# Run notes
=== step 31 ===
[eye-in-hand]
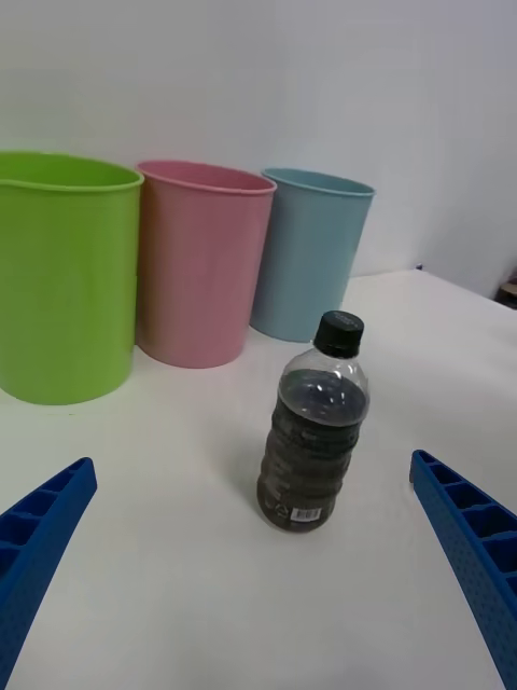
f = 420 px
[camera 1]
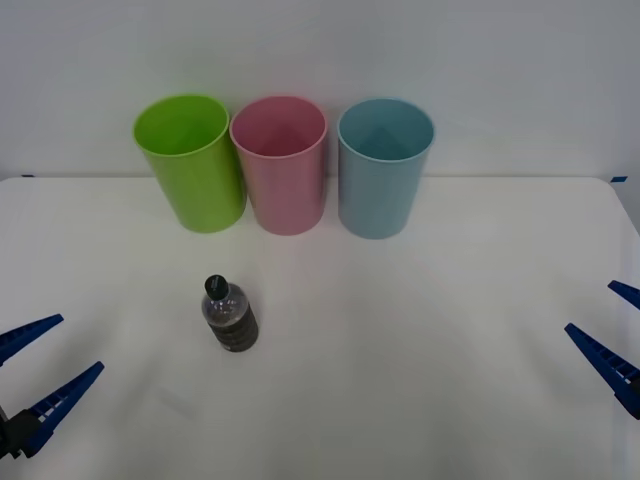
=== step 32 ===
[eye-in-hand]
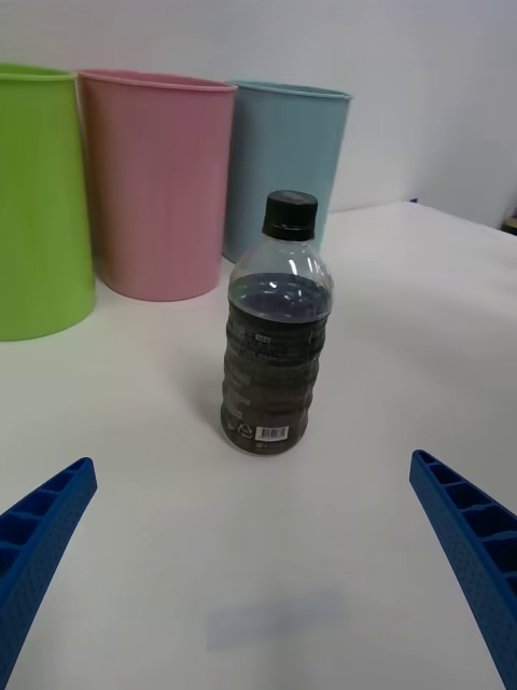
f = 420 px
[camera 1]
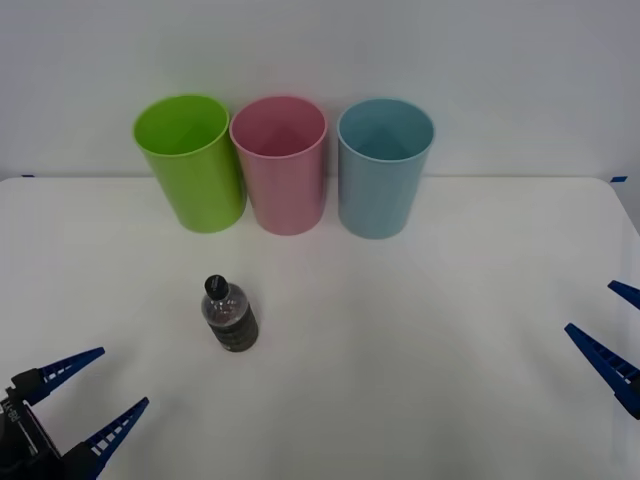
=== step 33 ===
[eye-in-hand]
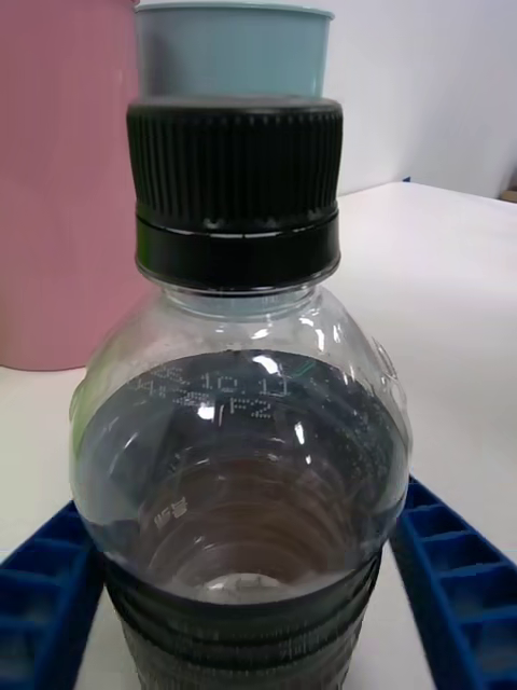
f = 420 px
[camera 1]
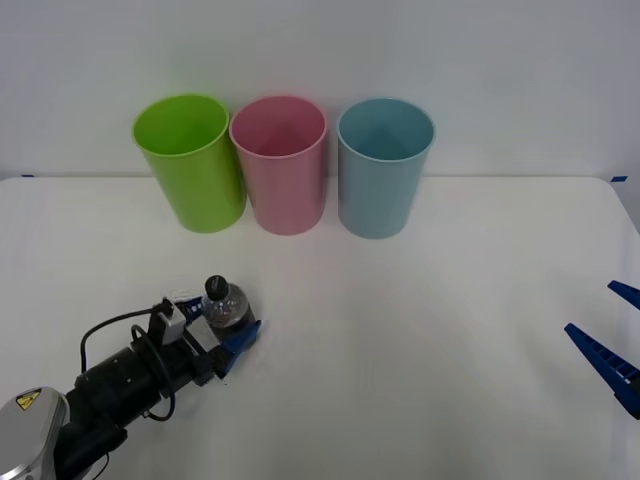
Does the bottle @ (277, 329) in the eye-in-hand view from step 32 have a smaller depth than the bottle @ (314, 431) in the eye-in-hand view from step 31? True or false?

true

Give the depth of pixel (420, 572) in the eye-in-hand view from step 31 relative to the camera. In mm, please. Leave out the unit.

332

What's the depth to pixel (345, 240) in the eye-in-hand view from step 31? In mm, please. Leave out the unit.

569

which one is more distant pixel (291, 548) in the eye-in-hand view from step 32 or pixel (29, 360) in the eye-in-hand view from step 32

pixel (29, 360) in the eye-in-hand view from step 32

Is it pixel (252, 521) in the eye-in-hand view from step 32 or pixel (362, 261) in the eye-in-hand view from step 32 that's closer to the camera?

pixel (252, 521) in the eye-in-hand view from step 32

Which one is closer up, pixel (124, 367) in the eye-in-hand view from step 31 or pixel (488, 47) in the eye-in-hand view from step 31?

pixel (124, 367) in the eye-in-hand view from step 31

